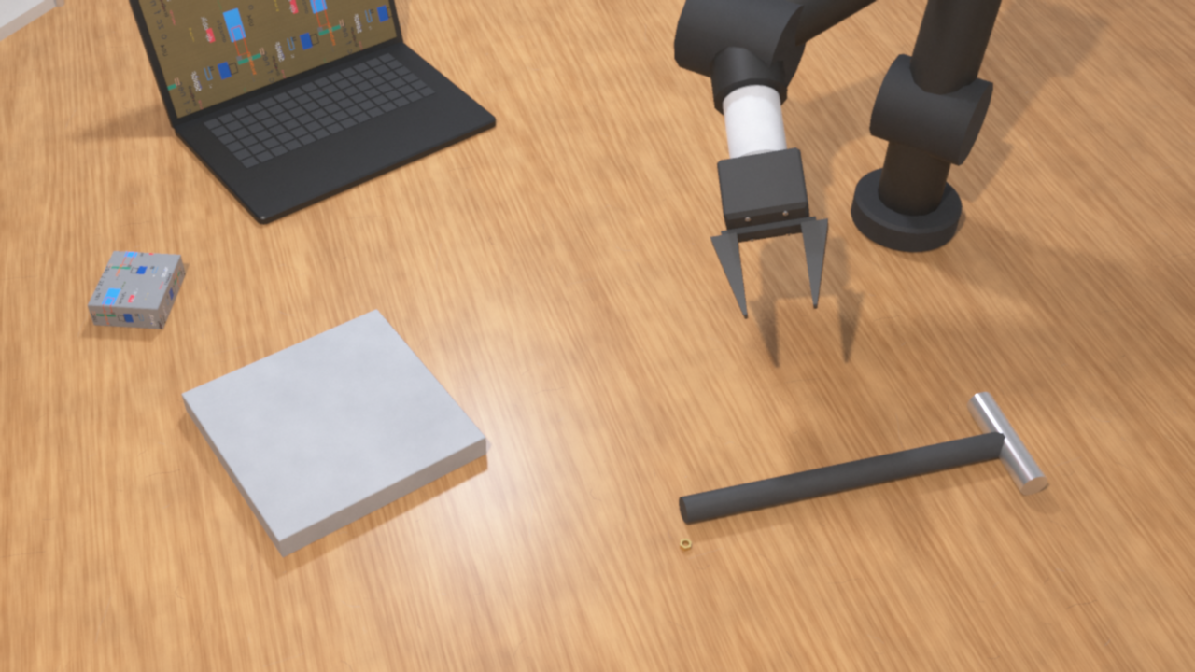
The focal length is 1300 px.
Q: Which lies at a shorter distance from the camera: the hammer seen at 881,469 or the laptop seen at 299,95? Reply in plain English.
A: The nearer one is the hammer.
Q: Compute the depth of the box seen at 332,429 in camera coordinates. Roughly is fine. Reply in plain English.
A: The camera is 4 feet from the box seen at 332,429.
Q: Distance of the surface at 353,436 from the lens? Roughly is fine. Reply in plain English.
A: Estimated at 4 feet.
